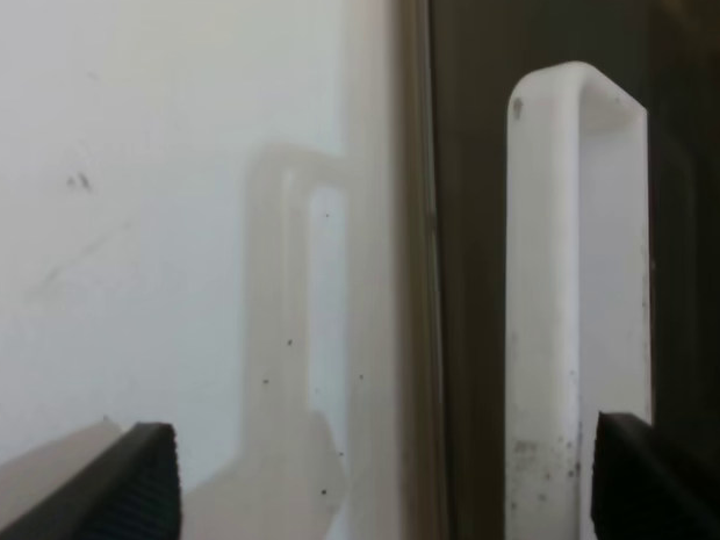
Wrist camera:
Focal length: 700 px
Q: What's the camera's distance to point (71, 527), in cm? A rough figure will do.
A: 8
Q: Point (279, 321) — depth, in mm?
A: 152
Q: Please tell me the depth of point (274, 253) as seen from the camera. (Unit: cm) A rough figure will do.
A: 15
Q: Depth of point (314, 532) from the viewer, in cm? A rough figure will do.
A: 15
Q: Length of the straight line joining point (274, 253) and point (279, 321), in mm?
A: 15
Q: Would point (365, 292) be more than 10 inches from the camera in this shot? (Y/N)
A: N
